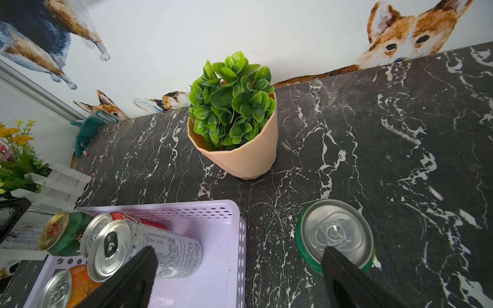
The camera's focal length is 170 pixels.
Relative to the hand, does the green-and-gold can seen at x=64, y=229 fall on the left or right? Left
I need the approach-axis distance from the fingertips to the potted plant seen at x=233, y=110. A rough figure will do. 158mm
up/down in my cam frame to face the potted plant seen at x=233, y=110 Up
How far must the arm move sideways so the gripper is aligned with the slim silver can seen at x=124, y=236? A rough figure will do. Left by 123mm
